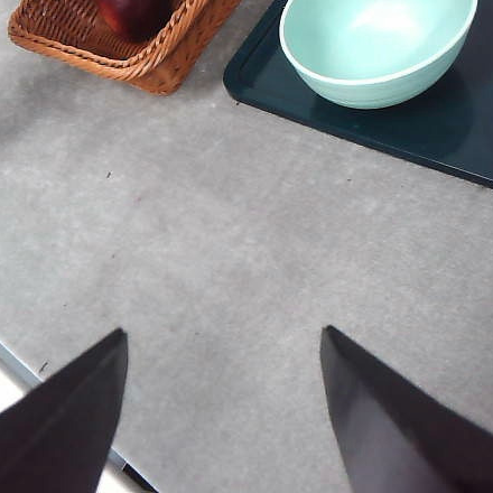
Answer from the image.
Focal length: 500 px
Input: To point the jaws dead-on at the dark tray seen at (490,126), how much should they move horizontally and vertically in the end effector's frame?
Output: 0.167 m right; 0.014 m up
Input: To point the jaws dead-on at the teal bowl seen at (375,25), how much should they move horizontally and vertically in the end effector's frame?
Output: 0.113 m right; 0.073 m up
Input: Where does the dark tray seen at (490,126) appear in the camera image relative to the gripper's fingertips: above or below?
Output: above
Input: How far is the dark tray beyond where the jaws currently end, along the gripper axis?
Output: ~0.214 m
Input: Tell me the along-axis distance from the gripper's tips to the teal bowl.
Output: ~0.297 m
